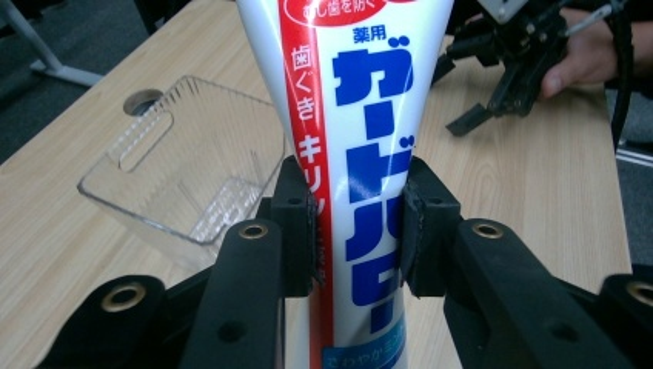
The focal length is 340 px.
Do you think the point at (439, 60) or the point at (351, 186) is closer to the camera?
the point at (351, 186)
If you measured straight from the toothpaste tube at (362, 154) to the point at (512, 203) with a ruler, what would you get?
0.272 meters
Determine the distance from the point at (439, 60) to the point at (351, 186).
0.350 meters
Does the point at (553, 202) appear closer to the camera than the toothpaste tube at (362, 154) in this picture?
no
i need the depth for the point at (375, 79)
0.081 meters
